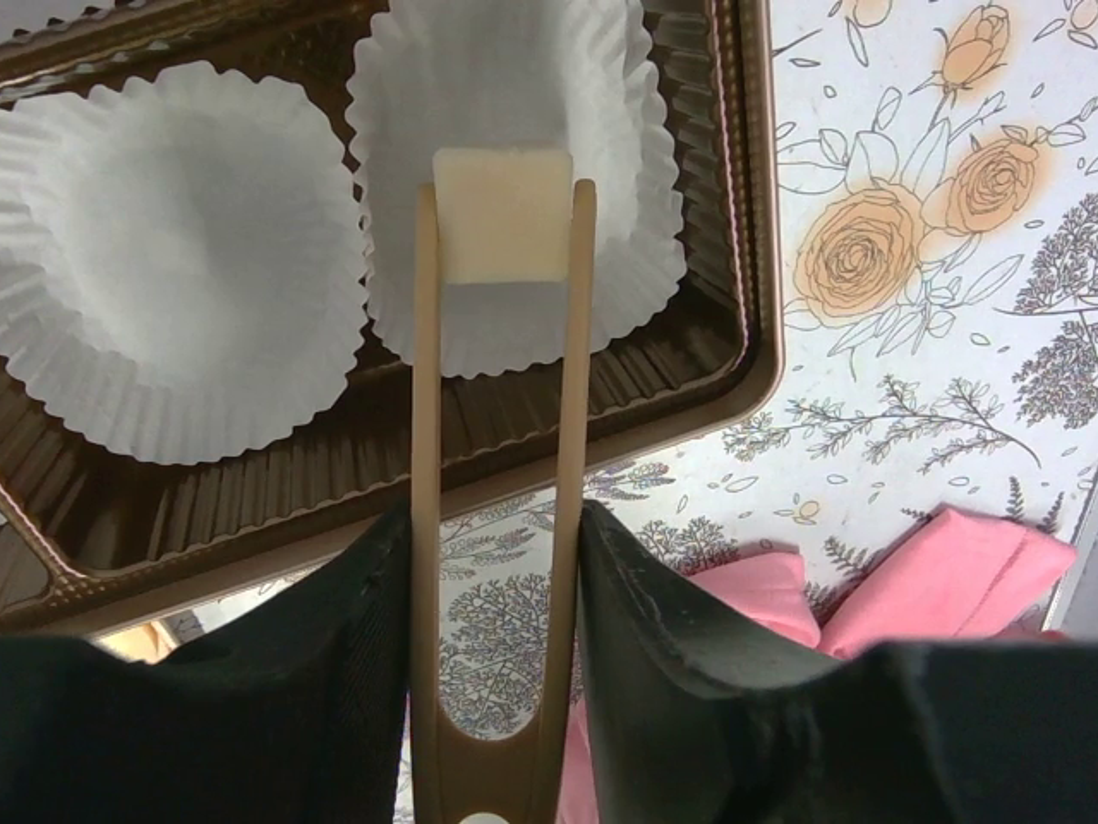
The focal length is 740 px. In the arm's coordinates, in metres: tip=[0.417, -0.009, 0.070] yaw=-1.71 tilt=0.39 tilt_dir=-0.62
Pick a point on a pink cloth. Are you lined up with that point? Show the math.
Pink cloth: pixel (978, 565)
Spot straight below the gripper: (490, 484)
Offset right in the picture ≈ 0.197 m
Offset up in the picture ≈ -0.101 m
Picture right, in the arm's axes = (cos(yaw), sin(yaw)) = (cos(-1.71), sin(-1.71)) = (-0.139, -0.990)
Picture up, in the arm's axes = (-sin(yaw), cos(yaw)) = (0.990, -0.139)
Move = offset right · picture right + offset up · picture up = 0.197 · (-0.139, -0.990) + (-0.101) · (0.990, -0.139) = (-0.127, -0.181) m
Goal = tip + move = (0.417, -0.009) + (-0.127, -0.181) = (0.290, -0.190) m
Length of the move = √((-0.127)² + (-0.181)²) = 0.221 m
Lined up (within 0.02 m)? 0.221 ≥ 0.02, so no
